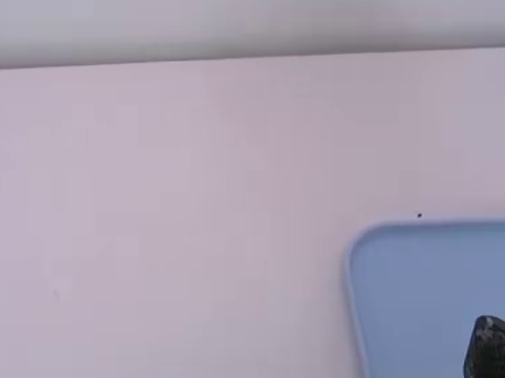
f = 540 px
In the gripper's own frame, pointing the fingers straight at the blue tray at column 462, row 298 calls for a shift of 15.9 centimeters to the right and 15.3 centimeters down.
